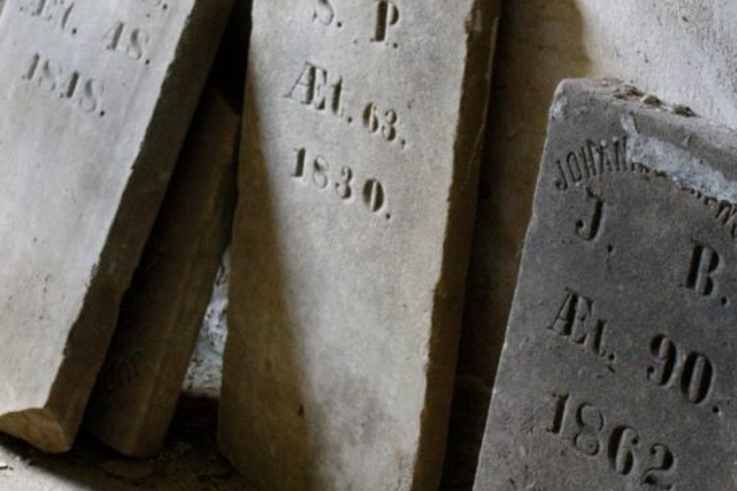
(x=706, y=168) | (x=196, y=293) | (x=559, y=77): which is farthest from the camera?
(x=196, y=293)

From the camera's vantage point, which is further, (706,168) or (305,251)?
(305,251)

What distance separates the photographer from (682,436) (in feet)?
8.02

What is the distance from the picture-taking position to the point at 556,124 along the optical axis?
8.66ft

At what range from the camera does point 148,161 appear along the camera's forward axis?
3323 millimetres

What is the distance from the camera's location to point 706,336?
95.0 inches

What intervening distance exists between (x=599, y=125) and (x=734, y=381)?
0.48 metres

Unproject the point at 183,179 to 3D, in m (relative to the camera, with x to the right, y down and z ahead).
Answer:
(-0.41, -0.15, 3.48)

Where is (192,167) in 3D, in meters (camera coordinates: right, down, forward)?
(-0.39, -0.17, 3.46)

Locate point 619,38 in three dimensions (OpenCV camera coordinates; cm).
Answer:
(43, -36, 271)

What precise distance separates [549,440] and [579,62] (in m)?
0.68

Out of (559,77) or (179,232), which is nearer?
(559,77)

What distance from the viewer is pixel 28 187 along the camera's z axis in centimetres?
359

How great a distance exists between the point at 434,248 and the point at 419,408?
0.31m

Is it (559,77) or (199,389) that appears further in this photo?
(199,389)

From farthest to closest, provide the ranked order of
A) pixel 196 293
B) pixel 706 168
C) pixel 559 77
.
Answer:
pixel 196 293, pixel 559 77, pixel 706 168

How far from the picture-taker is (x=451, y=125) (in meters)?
2.87

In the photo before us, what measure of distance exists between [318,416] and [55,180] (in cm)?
83

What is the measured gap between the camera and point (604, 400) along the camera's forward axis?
2.56m

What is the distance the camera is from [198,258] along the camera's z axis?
3411 mm

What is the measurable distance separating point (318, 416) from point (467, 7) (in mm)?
924

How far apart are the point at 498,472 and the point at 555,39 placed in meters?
0.79

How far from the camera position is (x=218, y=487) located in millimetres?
3414
